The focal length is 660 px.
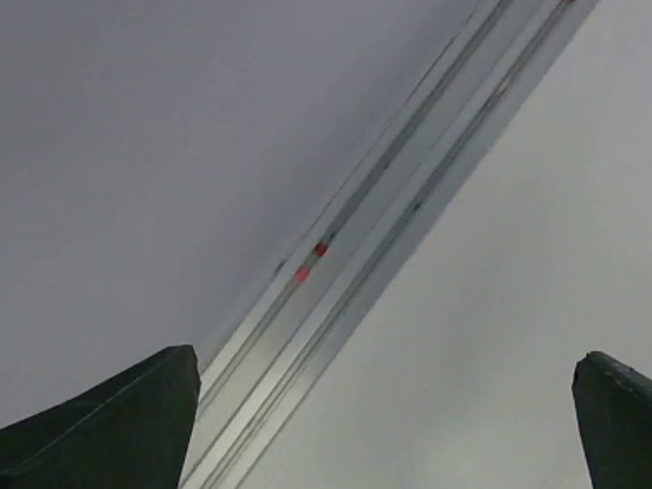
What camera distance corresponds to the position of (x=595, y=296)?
0.392m

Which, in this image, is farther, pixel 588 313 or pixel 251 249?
pixel 251 249

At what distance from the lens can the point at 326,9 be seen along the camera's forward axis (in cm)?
44.4

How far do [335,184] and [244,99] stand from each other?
0.080 m

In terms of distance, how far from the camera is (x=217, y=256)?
428 millimetres

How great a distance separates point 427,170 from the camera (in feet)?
1.436

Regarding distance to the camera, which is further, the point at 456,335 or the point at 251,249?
the point at 251,249

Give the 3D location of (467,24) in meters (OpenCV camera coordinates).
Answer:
(0.100, -0.154, 0.463)

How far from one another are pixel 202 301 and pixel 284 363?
66 mm

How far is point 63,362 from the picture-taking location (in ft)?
1.374

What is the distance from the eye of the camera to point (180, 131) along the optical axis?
0.438 meters

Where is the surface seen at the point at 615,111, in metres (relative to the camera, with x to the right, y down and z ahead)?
(0.187, -0.086, 0.413)

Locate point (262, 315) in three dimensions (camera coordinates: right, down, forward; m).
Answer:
(-0.042, 0.048, 0.444)

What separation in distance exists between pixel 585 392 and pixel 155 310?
33.2 centimetres

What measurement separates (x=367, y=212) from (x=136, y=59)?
182mm

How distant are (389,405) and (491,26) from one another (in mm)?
273

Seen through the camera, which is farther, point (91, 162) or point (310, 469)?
point (91, 162)

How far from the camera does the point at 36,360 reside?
42.0 cm

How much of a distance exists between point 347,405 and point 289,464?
0.163 ft

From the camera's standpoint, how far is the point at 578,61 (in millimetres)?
423

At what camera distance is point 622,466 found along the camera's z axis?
0.368ft
